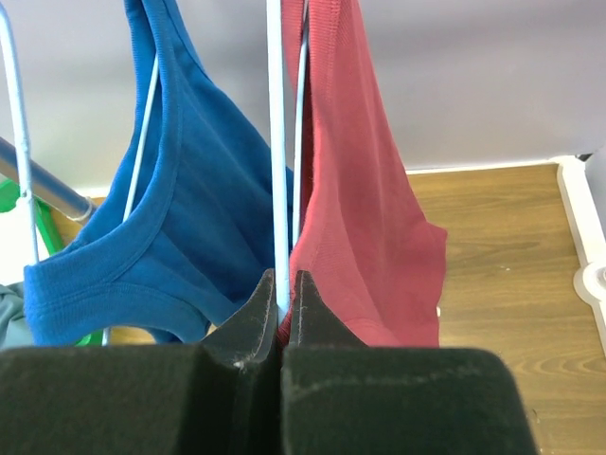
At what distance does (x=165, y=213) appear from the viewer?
25.0 cm

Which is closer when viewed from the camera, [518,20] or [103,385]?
[103,385]

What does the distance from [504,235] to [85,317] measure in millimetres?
536

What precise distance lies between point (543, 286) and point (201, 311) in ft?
1.500

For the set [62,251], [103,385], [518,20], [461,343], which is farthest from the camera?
[461,343]

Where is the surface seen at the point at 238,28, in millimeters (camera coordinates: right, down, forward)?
(-70, -207, 382)

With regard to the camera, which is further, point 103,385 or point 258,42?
point 258,42

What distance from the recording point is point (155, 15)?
10.32 inches

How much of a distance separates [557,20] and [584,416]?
0.442 metres

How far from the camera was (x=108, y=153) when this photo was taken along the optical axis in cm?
59.2

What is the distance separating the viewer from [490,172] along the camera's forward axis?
581mm

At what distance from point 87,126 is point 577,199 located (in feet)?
2.335

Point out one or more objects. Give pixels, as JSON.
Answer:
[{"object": "hanger", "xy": [275, 114]}]

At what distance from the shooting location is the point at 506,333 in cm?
48.5

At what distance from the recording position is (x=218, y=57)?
41.6cm

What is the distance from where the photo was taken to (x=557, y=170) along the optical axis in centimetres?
56.5

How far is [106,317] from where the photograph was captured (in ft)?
0.624

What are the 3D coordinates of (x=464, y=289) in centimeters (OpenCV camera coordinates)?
(22.1, 8.3, 51.6)
